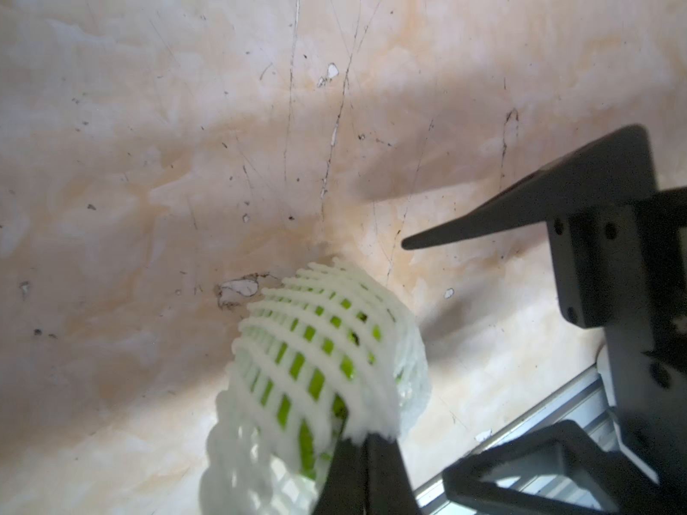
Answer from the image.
ok so the surface at (x=57, y=54) and the surface at (x=679, y=66), which one is further away from the camera in this shot
[A] the surface at (x=679, y=66)
[B] the surface at (x=57, y=54)
Answer:
A
Say which is nearer to the lens: the surface at (x=388, y=159) or the surface at (x=177, y=334).
[A] the surface at (x=388, y=159)
[B] the surface at (x=177, y=334)
Answer:
B
Determine whether the surface at (x=143, y=486) is located at a distance greater than 220 mm from the camera.
[A] Yes
[B] No
Answer:
B
If I'm looking through this camera, how far away is the surface at (x=448, y=134)?
[A] 180 mm
[B] 97 mm
Answer:
A
